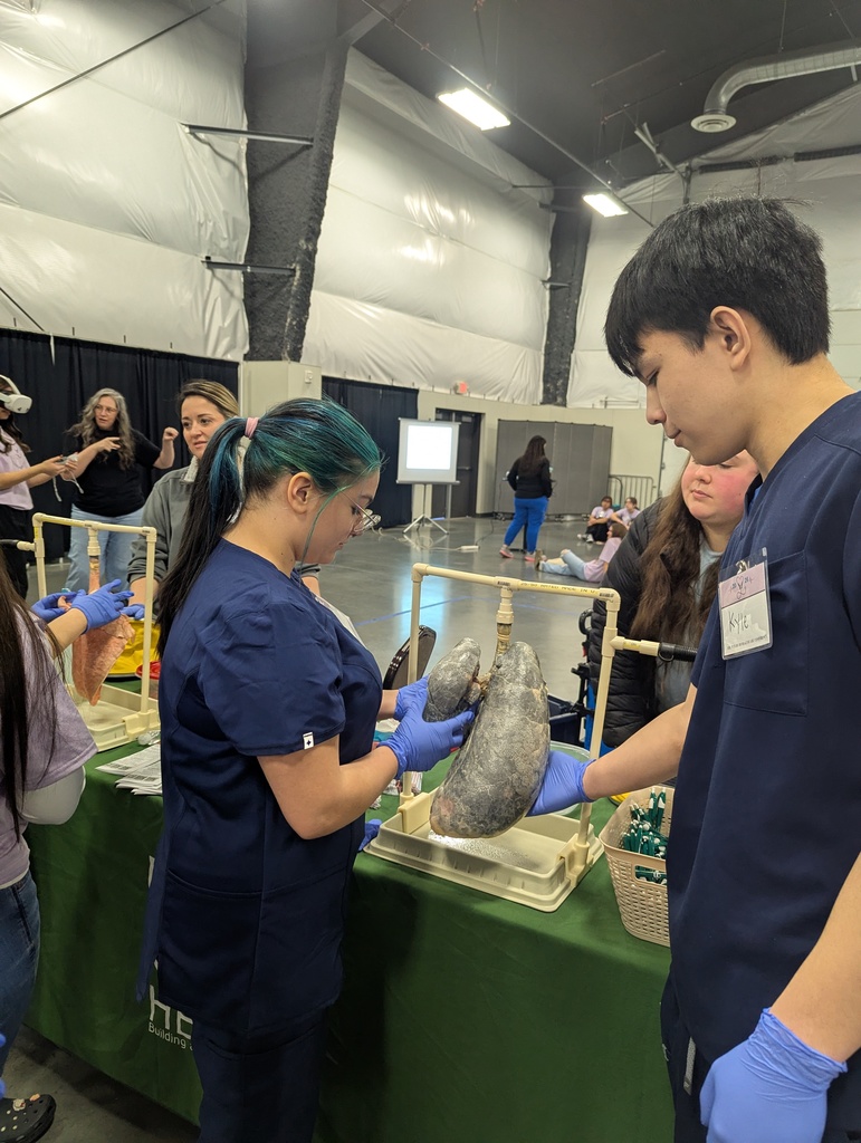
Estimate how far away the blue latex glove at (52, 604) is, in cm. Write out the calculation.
Endpoints: (36, 616), (79, 591)
Real size ≈ 11.2 cm
Size in the image = sqrt((79 - 36)^2 + (616 - 591)^2) = 50 px
Focal length ≈ 790 px
Depth = focal length * real size / size in the image = 790 * 11.2 / 50 = 177.0 cm
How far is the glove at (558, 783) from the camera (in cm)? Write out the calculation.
Endpoints: (554, 749), (554, 813)
Real size ≈ 10.3 cm
Size in the image = 813 - 749 = 64 px
Depth = focal length * real size / size in the image = 790 * 10.3 / 64 = 127.1 cm
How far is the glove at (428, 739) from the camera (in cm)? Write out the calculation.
Endpoints: (396, 774), (474, 714)
Real size ≈ 16.5 cm
Size in the image = sqrt((474 - 396)^2 + (774 - 714)^2) = 98 px
Depth = focal length * real size / size in the image = 790 * 16.5 / 98 = 133.0 cm
